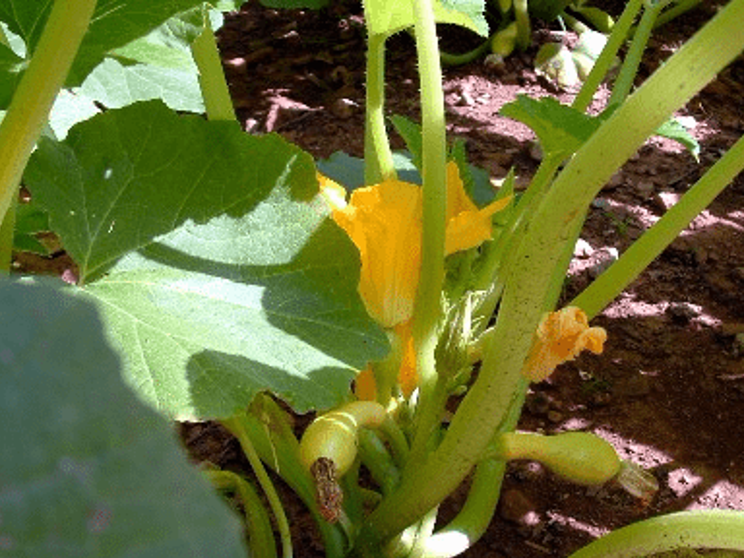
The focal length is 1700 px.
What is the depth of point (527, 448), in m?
0.961
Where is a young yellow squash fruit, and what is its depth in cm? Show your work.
Position in the image: (336, 450)
Opposite edges: (318, 510), (355, 402)
Size in pixels = √((355 - 318)² + (510 - 402)²) = 114 px
Physical size ≈ 6.2 cm
Distance = focal length · physical size / size in pixels = 1700 · 6.2 / 114 = 92.5 cm
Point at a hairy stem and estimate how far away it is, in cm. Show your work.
Position in the image: (376, 115)
Opposite edges: (374, 33), (376, 183)
Size in pixels = √((376 - 374)² + (183 - 33)²) = 150 px
Physical size ≈ 9.3 cm
Distance = focal length · physical size / size in pixels = 1700 · 9.3 / 150 = 105.4 cm
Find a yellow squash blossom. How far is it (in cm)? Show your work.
Position in the image: (400, 252)
Opposite edges: (371, 398), (413, 185)
Size in pixels = √((413 - 371)² + (398 - 185)²) = 217 px
Physical size ≈ 12.8 cm
Distance = focal length · physical size / size in pixels = 1700 · 12.8 / 217 = 100.3 cm
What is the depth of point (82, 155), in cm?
98.1
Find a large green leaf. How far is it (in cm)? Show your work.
Position in the image: (208, 258)
Opposite edges: (72, 130), (347, 390)
Size in pixels = √((347 - 72)² + (390 - 130)²) = 378 px
Physical size ≈ 21.2 cm
Distance = focal length · physical size / size in pixels = 1700 · 21.2 / 378 = 95.3 cm
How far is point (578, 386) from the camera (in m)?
1.295
